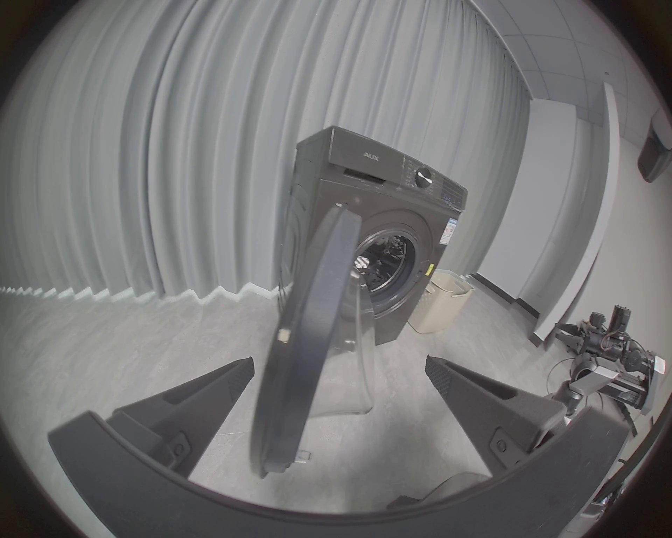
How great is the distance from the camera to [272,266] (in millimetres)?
990

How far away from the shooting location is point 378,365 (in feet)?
2.62

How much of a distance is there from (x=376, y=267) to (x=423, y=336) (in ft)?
1.98

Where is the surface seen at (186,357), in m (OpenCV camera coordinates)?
(-0.618, 0.372, 0.578)

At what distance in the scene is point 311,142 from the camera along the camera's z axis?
45.2 centimetres

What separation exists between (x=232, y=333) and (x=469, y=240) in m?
2.28

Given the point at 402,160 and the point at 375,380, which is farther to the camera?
the point at 375,380

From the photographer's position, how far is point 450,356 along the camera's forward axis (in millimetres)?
915

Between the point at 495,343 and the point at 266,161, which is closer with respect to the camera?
the point at 266,161

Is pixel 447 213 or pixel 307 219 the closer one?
pixel 307 219

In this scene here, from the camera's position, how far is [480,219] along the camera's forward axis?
1.62 metres

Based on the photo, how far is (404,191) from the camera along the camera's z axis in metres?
0.47

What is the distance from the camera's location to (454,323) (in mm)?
1223

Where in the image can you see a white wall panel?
[546, 230]

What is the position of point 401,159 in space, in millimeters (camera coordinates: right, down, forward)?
(179, -290, 422)

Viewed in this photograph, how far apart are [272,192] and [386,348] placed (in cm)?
97.9

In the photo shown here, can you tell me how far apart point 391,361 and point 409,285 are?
41.4cm

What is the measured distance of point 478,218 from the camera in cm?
160.6
